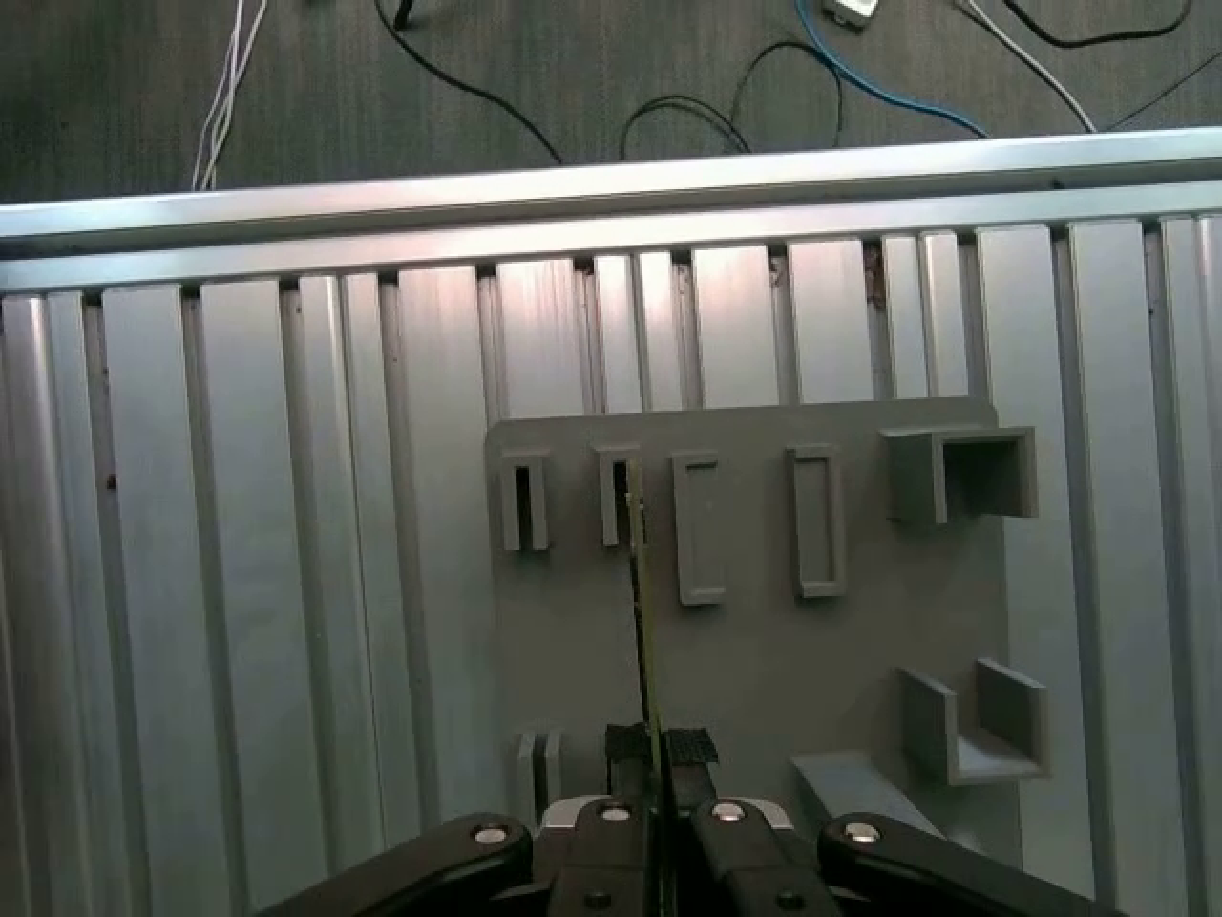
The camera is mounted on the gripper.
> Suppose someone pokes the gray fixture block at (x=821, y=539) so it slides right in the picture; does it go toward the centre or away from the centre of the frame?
Away from the centre.
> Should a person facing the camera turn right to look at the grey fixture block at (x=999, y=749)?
No.
